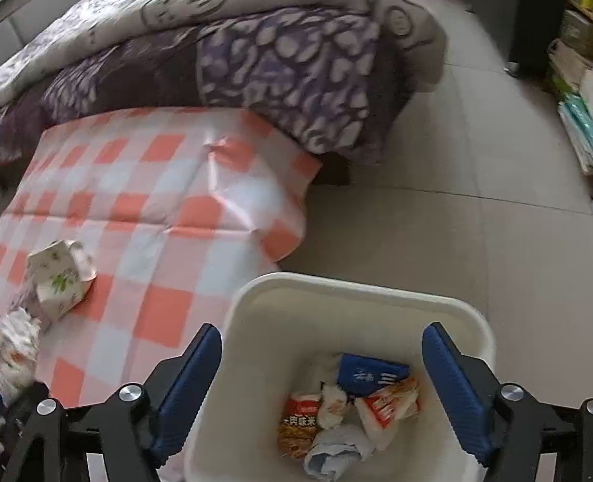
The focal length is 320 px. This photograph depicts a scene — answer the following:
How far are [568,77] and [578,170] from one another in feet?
0.927

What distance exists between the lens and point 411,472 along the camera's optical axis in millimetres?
330

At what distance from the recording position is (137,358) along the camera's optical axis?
0.268 m

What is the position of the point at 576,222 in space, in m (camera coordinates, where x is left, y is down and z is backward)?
(-0.625, -0.046, -0.516)

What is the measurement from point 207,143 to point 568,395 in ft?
2.366

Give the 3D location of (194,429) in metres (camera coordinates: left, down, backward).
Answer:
(0.088, 0.154, -0.223)

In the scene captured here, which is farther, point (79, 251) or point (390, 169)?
point (390, 169)

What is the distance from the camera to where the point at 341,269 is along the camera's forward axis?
0.576 m

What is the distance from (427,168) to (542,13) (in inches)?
27.01

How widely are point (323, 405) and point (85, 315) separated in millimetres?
331

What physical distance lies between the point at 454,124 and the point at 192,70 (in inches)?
25.17

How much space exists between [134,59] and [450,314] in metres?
0.638

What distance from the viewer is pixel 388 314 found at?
0.268 metres

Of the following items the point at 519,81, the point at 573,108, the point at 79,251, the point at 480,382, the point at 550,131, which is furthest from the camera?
the point at 519,81

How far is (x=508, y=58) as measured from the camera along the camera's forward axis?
76.8 cm

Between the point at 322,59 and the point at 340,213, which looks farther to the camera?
the point at 340,213

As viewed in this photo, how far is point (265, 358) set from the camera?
33.9 cm

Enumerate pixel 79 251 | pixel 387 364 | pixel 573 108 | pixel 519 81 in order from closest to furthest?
pixel 79 251 < pixel 387 364 < pixel 573 108 < pixel 519 81

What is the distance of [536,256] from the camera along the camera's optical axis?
1.654 ft

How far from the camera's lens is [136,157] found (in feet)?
1.393

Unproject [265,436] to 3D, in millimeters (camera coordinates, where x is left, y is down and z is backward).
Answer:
(45, 251, -358)

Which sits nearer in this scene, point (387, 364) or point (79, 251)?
point (79, 251)

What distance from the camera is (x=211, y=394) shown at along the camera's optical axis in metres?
0.239
